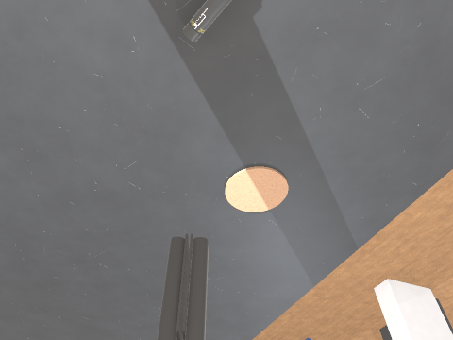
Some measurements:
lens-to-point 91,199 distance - 0.55 m.
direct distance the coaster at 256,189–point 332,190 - 0.12 m.
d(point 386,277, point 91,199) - 2.19 m.
